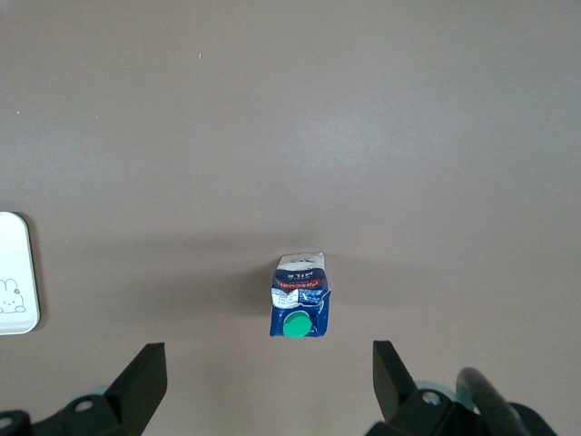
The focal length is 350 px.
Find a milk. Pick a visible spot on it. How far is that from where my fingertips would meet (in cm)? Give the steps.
Where the fingertips would meet: pixel (269, 347), depth ≈ 16.4 cm
Milk: pixel (300, 308), depth ≈ 41.8 cm
Ahead = object depth − fingertip depth = 41.8 − 16.4 = 25.4 cm
Right of the fingertips ≈ 2.0 cm
Down from the fingertips ≈ 4.6 cm
Total distance = √(ahead² + right² + down²) = √(25.4² + 2.0² + 4.6²) = 25.9 cm
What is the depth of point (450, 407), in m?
0.099
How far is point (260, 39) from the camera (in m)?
0.573
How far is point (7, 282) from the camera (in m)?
0.621
